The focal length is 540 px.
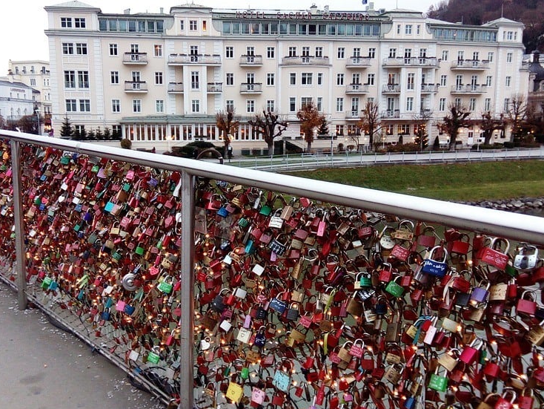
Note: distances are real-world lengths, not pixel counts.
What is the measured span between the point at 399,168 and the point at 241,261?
108ft

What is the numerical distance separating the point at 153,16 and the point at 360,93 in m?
18.2

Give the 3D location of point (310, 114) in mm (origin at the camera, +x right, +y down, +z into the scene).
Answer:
(2937, -6911, 41311)

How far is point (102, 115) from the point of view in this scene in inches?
1677

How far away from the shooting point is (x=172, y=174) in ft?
7.58

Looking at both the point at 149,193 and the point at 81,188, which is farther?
the point at 81,188

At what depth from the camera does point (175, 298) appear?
2.33 meters

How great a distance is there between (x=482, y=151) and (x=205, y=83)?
2273 cm

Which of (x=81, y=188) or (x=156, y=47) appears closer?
(x=81, y=188)

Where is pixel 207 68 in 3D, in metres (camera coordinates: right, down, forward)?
(-5.26, -10.99, 43.42)

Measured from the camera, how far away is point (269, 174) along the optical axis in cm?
177

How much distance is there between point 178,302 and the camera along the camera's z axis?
7.60 feet

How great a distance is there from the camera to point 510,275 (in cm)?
128

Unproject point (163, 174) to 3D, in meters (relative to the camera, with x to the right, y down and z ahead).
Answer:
(-0.48, -0.14, 2.39)

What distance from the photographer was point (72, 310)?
3.20 m

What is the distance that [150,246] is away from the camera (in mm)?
2459

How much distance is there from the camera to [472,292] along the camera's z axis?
1329 millimetres

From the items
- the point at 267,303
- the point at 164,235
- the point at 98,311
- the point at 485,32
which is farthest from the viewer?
the point at 485,32

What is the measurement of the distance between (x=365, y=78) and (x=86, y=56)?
906 inches

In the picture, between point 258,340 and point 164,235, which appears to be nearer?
point 258,340

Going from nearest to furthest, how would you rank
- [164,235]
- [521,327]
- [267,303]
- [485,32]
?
[521,327], [267,303], [164,235], [485,32]

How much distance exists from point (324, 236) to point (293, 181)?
7.9 inches

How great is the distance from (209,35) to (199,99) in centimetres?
512
